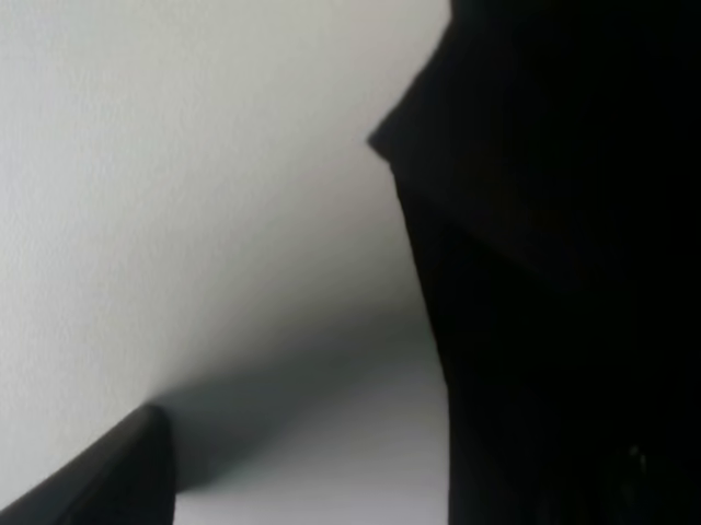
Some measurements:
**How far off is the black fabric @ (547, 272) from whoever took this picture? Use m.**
~0.11 meters

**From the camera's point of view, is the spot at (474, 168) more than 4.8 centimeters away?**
Yep

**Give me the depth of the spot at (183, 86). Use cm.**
~10 centimeters

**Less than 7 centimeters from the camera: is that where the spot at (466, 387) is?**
Nope

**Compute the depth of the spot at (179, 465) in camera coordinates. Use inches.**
~5 inches

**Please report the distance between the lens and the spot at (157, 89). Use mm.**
~105 millimeters

